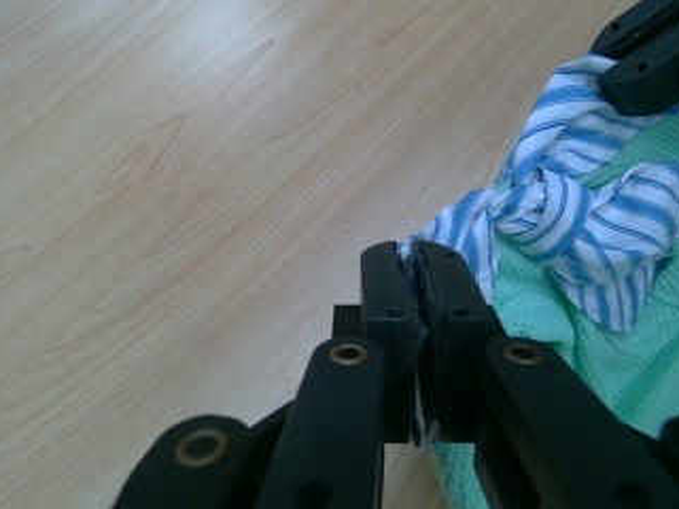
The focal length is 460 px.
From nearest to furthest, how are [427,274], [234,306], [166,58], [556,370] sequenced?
[556,370] < [427,274] < [234,306] < [166,58]

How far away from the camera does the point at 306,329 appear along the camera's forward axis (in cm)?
19.6

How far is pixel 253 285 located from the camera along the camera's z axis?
0.206 meters

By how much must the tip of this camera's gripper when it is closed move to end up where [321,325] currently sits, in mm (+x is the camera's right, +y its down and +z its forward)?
(-22, 23, 83)

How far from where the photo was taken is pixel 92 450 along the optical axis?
0.590ft

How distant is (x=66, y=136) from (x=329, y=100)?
0.458 feet

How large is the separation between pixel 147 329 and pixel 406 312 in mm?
153

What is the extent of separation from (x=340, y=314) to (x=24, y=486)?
6.39 inches

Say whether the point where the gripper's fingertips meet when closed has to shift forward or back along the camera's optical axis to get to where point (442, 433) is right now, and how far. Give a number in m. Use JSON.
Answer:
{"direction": "back", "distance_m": 0.033}

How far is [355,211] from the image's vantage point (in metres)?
0.220

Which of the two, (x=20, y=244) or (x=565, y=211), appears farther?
(x=20, y=244)

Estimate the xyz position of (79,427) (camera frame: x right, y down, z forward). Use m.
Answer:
(-0.102, 0.068, 0.184)

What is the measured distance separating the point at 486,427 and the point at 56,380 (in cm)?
18.5

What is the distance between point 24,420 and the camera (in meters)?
0.186

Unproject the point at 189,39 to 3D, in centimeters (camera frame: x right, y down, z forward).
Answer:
(-8.8, -12.7, 27.5)

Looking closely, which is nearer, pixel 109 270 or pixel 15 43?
pixel 109 270

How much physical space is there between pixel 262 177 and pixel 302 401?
0.182 metres

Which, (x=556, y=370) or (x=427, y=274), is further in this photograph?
(x=427, y=274)

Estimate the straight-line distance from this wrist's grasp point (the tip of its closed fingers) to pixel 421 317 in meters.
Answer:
0.021

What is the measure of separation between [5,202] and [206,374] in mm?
138

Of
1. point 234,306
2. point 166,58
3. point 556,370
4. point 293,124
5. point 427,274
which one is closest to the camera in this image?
point 556,370

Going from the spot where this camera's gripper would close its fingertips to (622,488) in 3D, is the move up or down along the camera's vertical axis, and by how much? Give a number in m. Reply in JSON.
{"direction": "down", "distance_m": 0.017}

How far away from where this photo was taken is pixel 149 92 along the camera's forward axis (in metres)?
0.258

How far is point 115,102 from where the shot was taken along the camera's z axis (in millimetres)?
255

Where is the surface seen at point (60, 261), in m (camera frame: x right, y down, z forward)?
(-0.127, 0.003, 0.215)

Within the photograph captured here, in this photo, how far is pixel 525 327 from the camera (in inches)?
4.86

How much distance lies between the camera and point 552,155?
129 mm
